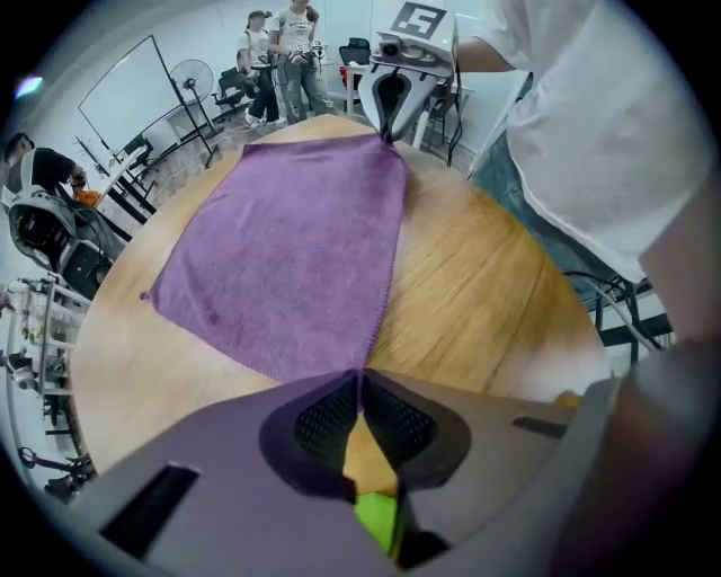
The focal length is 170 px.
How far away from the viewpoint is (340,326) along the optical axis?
134mm

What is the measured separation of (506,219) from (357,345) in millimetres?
263

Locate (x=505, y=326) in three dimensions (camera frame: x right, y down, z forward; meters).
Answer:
(0.146, 0.039, 0.137)

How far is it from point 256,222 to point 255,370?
0.154 meters

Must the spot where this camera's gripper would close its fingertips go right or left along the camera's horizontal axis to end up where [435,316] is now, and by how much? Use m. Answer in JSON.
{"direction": "right", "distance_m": 0.058}

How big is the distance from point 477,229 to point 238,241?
27.7 cm

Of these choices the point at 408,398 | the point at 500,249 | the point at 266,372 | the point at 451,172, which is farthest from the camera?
the point at 451,172

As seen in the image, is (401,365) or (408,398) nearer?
(408,398)

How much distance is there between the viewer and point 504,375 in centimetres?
12.0

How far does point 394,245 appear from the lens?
163 mm

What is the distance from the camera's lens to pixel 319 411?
6.3 cm

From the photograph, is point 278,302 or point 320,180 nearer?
point 278,302

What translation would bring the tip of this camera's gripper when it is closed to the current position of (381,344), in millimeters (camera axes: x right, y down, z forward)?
(10, -8, 21)

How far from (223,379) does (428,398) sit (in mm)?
159

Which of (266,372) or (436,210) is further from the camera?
(436,210)

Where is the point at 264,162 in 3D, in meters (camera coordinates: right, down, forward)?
(-0.151, -0.198, 0.213)

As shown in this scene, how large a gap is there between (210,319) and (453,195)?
1.042 ft

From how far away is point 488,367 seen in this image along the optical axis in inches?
4.86

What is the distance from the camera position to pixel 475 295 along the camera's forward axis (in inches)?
5.79

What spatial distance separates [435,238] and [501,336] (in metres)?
0.121

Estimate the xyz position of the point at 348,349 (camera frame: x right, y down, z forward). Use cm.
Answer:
(-0.8, 4.9, 12.8)

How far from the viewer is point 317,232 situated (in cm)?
16.4

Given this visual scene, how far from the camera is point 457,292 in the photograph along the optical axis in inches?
5.82

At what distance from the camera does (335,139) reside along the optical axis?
0.232 m

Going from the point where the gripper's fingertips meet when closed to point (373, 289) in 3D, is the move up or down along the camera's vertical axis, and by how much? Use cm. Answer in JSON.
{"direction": "up", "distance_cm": 5.2}

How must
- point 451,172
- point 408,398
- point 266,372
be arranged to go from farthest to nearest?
point 451,172 → point 266,372 → point 408,398

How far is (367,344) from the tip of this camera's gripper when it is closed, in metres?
0.021
